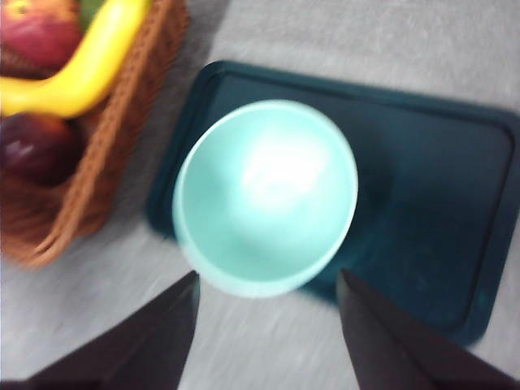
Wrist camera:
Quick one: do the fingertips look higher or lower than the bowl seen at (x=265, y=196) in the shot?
Lower.

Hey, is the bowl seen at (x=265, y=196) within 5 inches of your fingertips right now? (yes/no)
No.

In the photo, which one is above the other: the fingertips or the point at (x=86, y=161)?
The point at (x=86, y=161).

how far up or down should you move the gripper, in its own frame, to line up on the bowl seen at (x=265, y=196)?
1.3 inches down.

